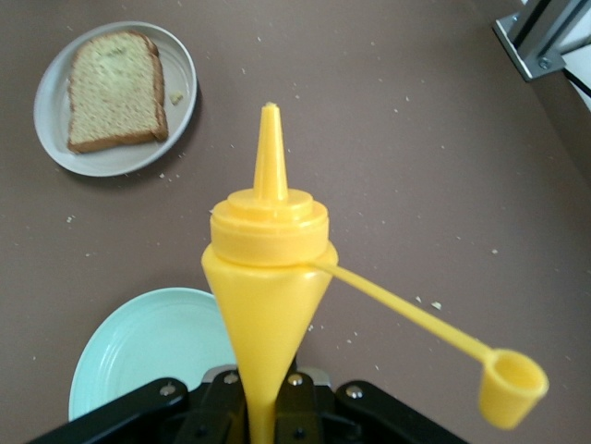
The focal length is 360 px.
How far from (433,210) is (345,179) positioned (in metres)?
0.095

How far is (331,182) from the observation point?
15.06 inches

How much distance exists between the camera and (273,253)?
102 mm

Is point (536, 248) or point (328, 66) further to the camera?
point (328, 66)

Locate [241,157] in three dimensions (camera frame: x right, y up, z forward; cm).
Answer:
(-6.4, 7.4, 40.2)

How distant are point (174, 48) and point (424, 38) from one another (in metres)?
0.293

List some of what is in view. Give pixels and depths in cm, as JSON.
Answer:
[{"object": "mint-green plate", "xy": [148, 351], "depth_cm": 35.8}, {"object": "beige plate", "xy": [181, 104], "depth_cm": 42.1}, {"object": "yellow squeeze bottle", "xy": [268, 277], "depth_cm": 10.2}]

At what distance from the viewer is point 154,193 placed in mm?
404

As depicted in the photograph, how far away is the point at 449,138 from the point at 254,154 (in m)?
0.211

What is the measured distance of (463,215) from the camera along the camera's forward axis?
357mm

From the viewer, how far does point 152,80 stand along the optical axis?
0.413 m

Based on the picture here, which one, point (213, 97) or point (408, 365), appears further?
point (213, 97)

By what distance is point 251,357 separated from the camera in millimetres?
111

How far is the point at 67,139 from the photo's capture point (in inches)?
16.30

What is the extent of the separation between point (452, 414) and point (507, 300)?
0.383 ft

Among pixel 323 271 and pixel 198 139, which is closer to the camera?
pixel 323 271

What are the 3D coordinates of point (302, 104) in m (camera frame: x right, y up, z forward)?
(0.005, 0.137, 0.409)

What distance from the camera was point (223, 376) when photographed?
119 millimetres
